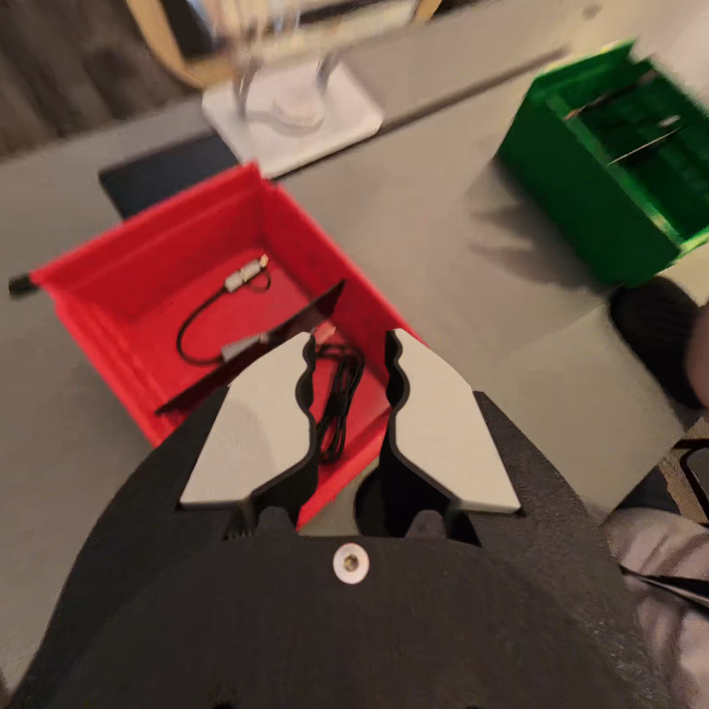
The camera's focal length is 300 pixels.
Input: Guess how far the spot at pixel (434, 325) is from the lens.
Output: Roughly 381 millimetres from the viewpoint.
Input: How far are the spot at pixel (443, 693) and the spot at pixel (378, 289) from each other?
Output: Approximately 370 millimetres.
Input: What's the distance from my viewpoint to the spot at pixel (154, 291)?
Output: Estimated at 320 millimetres.
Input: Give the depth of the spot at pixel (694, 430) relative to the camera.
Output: Approximately 1176 millimetres.
